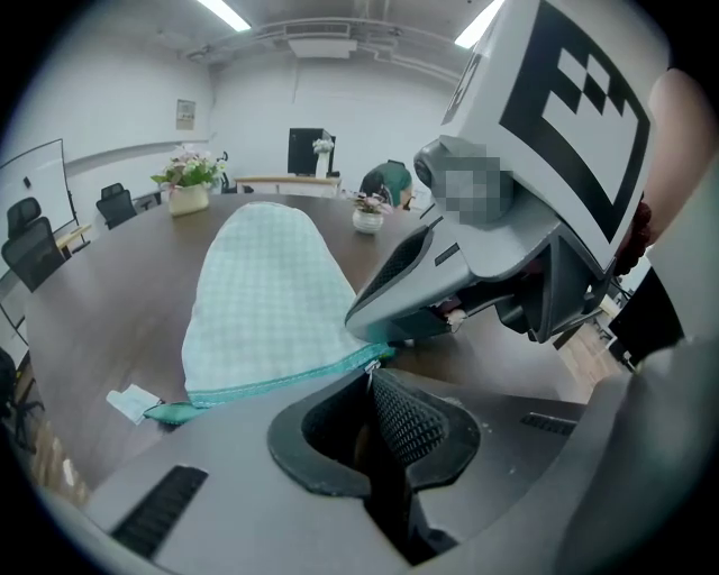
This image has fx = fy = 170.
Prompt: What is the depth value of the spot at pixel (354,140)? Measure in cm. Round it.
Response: 250 cm

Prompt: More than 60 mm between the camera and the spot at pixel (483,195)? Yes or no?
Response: yes

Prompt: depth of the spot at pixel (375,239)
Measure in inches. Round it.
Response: 13 in

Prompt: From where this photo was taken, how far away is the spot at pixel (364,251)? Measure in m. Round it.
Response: 0.29 m

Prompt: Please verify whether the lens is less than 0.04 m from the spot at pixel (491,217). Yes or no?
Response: no

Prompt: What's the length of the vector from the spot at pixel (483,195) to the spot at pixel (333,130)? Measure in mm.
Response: 3612 mm

